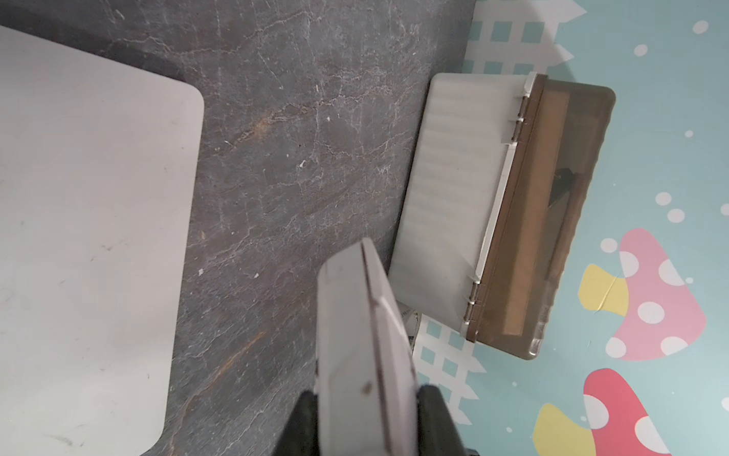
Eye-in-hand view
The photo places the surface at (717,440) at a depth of 49.5 cm.
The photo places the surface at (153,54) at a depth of 17.4 cm.
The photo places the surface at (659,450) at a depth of 53.4 cm.
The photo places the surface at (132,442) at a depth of 22.5 cm.
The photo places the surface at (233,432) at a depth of 31.1 cm.
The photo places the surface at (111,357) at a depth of 19.8 cm.
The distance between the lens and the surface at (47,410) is 17.7 cm.
